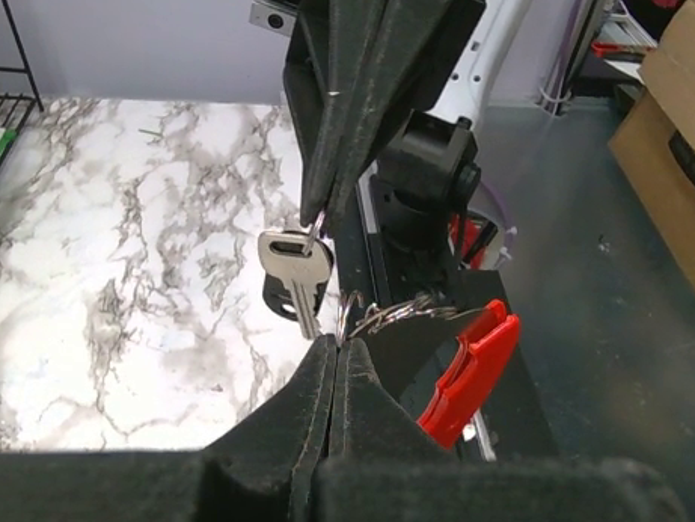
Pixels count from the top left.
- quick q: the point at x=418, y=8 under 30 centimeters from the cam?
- Yes
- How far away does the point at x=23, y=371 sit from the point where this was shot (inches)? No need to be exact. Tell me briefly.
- From the lens, the point at x=23, y=371 is about 18 inches away.
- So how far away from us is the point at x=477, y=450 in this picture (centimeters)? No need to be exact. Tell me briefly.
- The depth of the point at x=477, y=450 is 46 centimeters.
